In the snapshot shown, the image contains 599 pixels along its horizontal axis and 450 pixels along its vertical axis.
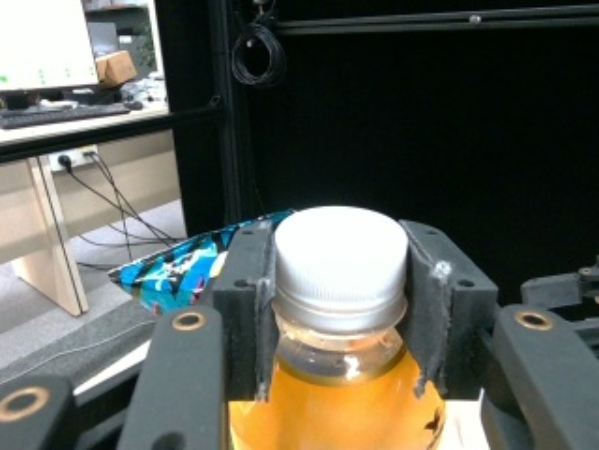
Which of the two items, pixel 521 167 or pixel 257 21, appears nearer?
pixel 521 167

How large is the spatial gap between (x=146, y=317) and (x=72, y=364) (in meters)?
0.308

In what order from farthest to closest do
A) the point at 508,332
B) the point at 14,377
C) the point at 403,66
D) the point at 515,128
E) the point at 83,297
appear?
the point at 83,297 > the point at 14,377 > the point at 403,66 > the point at 515,128 > the point at 508,332

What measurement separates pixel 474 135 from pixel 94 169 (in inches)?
50.68

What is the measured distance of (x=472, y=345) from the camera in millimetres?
74

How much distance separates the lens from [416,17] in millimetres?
962

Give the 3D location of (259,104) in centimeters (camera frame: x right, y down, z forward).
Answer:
(-13.3, -39.9, 134.5)

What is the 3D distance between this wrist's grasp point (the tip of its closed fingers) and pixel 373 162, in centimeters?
110.5

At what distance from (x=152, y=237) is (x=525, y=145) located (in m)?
1.749

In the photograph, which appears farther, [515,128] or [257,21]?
[257,21]

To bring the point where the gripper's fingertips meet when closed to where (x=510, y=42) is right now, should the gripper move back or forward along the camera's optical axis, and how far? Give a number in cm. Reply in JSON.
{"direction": "forward", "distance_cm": 78.8}

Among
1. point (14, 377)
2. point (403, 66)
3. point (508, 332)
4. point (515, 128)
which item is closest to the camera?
point (508, 332)

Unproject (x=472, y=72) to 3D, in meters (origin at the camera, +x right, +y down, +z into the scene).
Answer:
(0.413, -0.364, 0.961)

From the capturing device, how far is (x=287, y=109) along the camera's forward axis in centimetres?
129.3

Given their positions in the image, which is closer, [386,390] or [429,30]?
[386,390]

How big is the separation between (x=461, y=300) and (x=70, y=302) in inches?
72.16

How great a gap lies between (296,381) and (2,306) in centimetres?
205.6

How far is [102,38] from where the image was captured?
3913 mm

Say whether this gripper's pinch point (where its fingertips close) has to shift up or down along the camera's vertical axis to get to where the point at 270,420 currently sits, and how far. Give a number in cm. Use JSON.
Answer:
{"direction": "down", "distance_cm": 3.2}

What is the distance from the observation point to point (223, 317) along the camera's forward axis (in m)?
0.073

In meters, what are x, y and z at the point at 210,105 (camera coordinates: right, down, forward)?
(-0.288, -0.385, 1.317)

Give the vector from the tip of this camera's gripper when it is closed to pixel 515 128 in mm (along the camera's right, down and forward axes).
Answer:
(499, -235, 835)

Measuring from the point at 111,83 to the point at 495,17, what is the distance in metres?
1.594

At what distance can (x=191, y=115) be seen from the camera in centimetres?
125.1

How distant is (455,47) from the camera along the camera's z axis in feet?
3.168

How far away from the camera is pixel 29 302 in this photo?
1.718 m

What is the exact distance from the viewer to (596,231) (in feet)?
3.035
